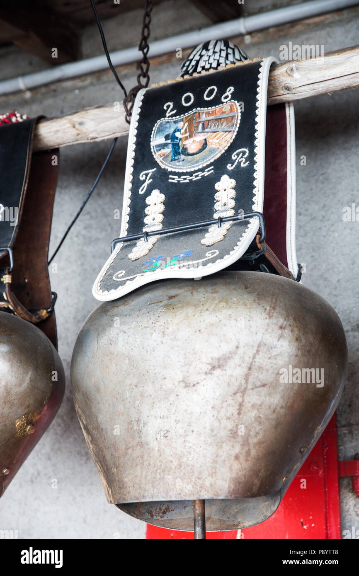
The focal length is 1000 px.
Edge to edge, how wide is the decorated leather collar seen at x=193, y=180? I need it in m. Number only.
0.21
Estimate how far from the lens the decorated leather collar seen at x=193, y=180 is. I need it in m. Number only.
1.22
